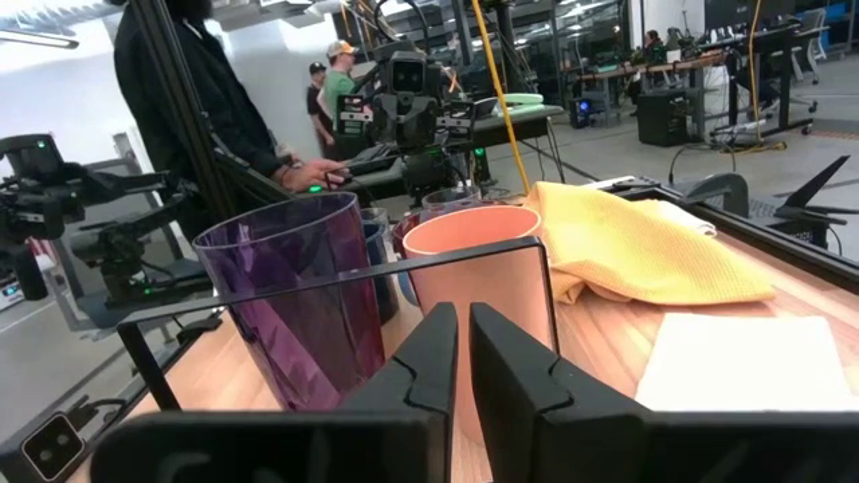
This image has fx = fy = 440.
With a tolerance of 4 cm, is the gripper pointed at the purple tumbler? Write 1 for yes and 0 for no.
0
With a tolerance of 1.8 cm, is the gripper pointed at the orange cup? Write 1 for yes and 0 for no.
0
In order to align with the cloth at (622,252), should the arm translate left or right? Answer in a sentence.
I'd say right.
